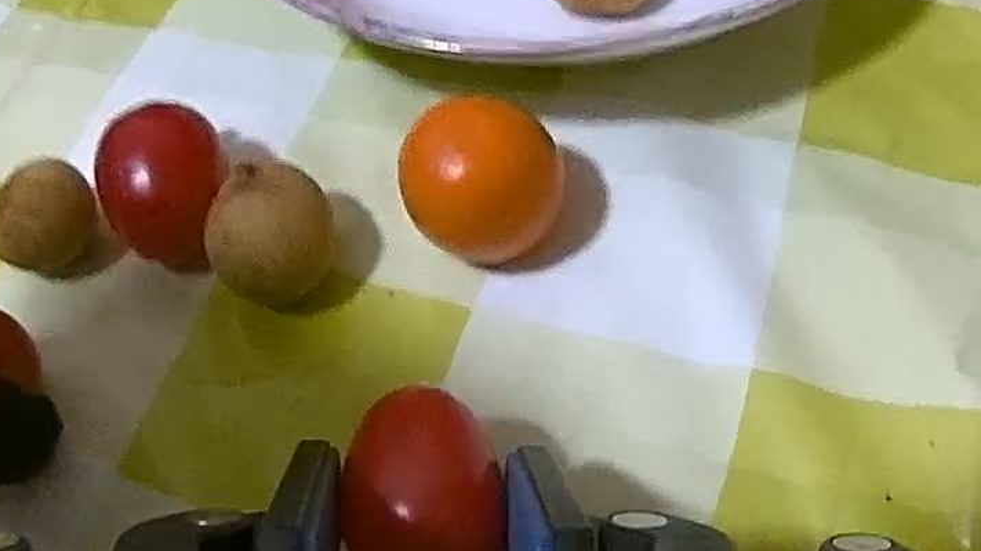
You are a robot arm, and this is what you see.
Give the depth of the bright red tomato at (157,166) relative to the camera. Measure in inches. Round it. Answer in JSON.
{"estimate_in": 8}

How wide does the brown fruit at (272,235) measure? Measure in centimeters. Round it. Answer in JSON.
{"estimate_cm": 3}

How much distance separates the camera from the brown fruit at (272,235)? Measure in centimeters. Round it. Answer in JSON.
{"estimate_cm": 20}

